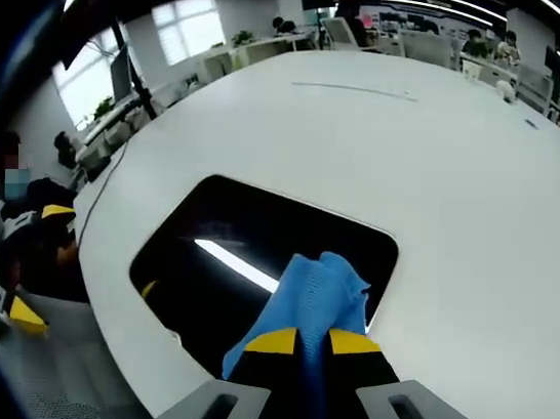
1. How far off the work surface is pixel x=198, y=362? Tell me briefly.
Relative to the work surface, the height of pixel x=198, y=362 is 0.0 cm.
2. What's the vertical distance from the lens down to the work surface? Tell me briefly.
The lens's height over the work surface is 14.5 cm.
